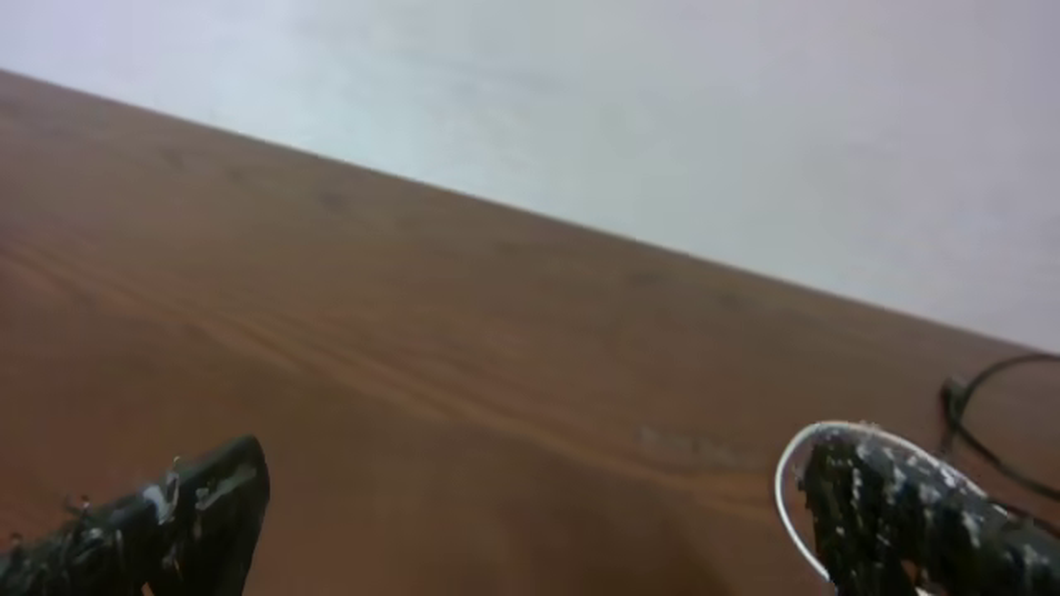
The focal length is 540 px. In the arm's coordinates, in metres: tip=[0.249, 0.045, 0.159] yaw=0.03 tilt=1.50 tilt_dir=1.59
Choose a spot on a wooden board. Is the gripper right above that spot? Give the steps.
Wooden board: at (524, 389)
Where the gripper would land: below the image
Gap right in the image ≈ 0.021 m
Gap up in the image ≈ 0.224 m
Image right, in the arm's axes = (cos(yaw), sin(yaw)) = (cos(0.03), sin(0.03)) = (1.000, 0.030)
Image up, in the arm's axes = (-sin(yaw), cos(yaw)) = (-0.030, 1.000)
Move = gap right × image right + gap up × image up = 0.021 × (1.000, 0.030) + 0.224 × (-0.030, 1.000) = (0.014, 0.225) m
Goal = tip + move = (0.249, 0.045) + (0.014, 0.225) = (0.263, 0.270) m
Length of the move = √(0.014² + 0.225²) = 0.225 m
Lined up (within 0.02 m)? 0.225 ≥ 0.02, so no
